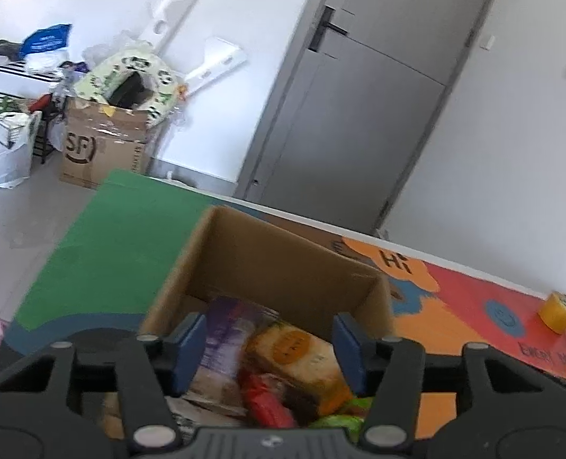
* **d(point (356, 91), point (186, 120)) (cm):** 85
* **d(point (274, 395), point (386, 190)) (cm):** 204
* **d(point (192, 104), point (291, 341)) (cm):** 173
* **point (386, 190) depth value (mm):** 2165
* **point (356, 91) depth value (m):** 1.86
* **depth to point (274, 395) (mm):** 237
